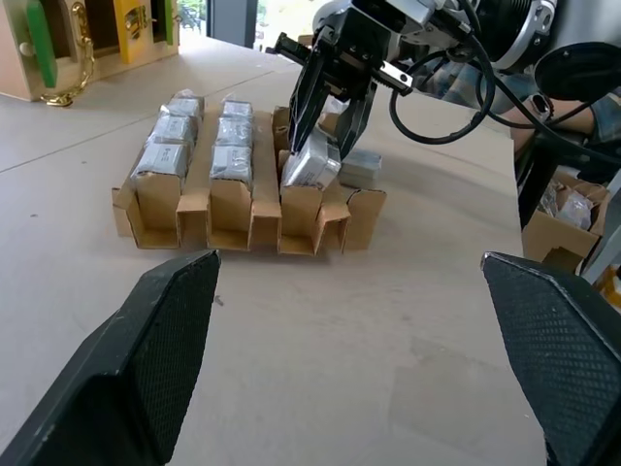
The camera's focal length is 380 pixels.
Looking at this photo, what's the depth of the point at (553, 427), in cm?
7.1 cm.
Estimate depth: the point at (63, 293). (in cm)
19.5 cm.
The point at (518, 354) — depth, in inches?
3.3 in.
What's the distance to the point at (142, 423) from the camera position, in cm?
6.2 cm.
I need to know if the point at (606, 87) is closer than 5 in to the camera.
No.
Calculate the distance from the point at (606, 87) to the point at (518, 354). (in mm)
336 mm.
